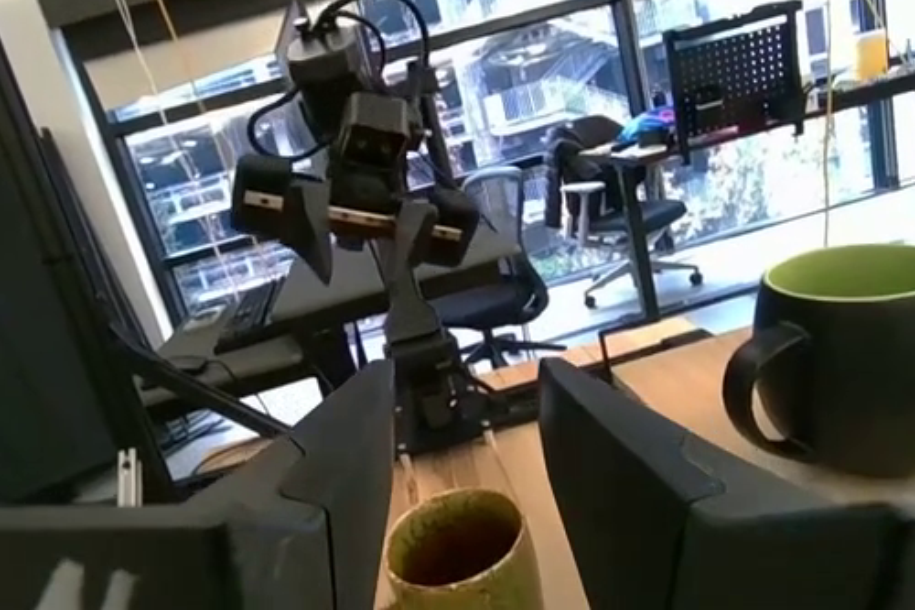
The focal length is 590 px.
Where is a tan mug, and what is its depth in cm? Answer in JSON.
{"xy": [462, 555], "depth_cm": 45.3}
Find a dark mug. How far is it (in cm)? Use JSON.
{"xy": [864, 361], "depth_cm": 27.8}
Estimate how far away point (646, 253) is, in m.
3.051
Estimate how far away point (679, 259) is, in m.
3.699
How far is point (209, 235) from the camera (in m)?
3.663
